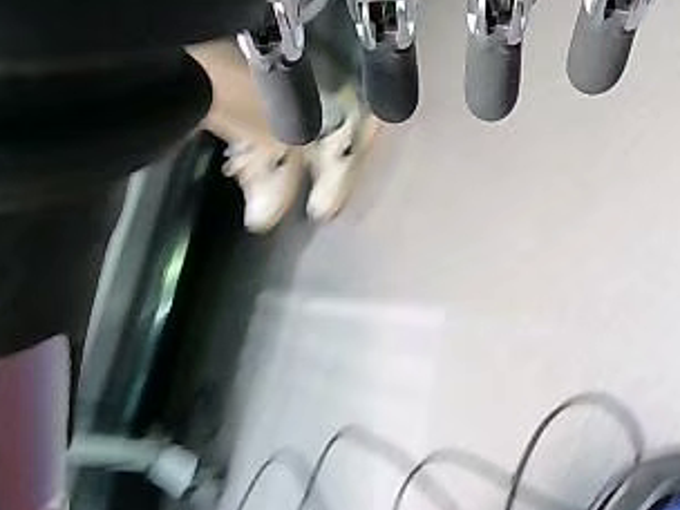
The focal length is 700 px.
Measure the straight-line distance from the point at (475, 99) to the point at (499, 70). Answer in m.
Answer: around 0.014 m
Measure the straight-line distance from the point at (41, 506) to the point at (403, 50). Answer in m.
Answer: around 0.131 m
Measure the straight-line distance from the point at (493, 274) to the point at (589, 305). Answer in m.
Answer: around 0.182 m
